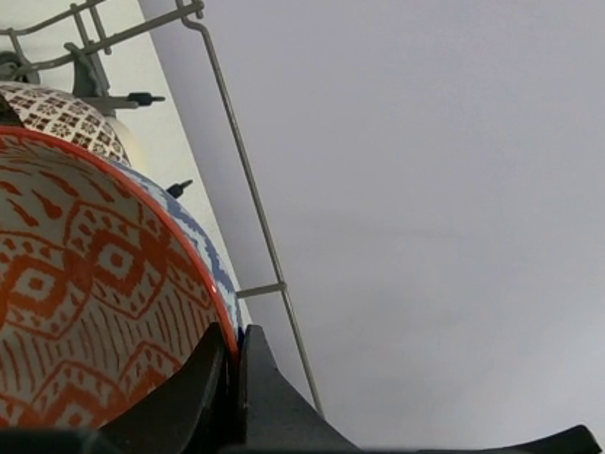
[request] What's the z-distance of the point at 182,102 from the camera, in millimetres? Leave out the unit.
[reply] 709
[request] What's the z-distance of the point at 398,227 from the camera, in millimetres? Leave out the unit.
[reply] 716
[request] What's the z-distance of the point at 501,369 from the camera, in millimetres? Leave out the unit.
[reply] 750
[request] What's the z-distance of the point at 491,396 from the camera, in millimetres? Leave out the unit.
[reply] 765
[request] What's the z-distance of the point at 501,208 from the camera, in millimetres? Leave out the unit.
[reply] 688
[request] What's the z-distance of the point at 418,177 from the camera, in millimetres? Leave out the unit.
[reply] 694
